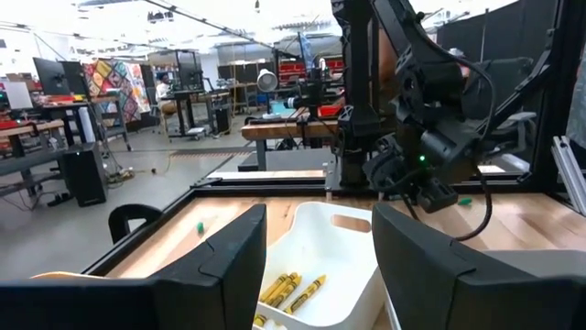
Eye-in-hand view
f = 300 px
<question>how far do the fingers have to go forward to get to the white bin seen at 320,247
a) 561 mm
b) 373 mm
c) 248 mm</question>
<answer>c</answer>
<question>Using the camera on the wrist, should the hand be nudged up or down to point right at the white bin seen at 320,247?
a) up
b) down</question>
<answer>b</answer>
